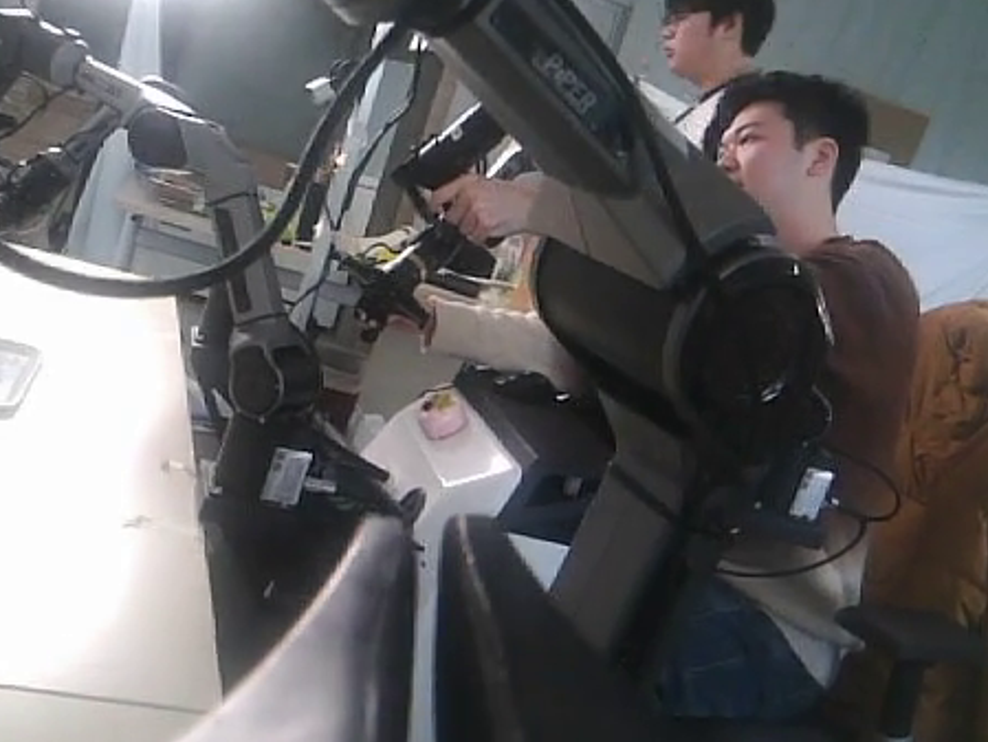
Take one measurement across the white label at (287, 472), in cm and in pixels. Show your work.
True size ≈ 5.3 cm
Endpoints: (278, 506), (295, 449)
Apparent size = √((295 - 278)² + (506 - 449)²) = 59 px
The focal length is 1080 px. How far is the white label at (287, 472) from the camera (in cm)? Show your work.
Depth = focal length × true size / apparent size = 1080 × 5.3 / 59 = 97.0 cm
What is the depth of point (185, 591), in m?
0.78
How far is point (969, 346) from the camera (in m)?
1.02
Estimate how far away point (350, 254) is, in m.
1.11
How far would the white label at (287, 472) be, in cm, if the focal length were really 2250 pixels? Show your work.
Depth = focal length × true size / apparent size = 2250 × 5.3 / 59 = 202.1 cm
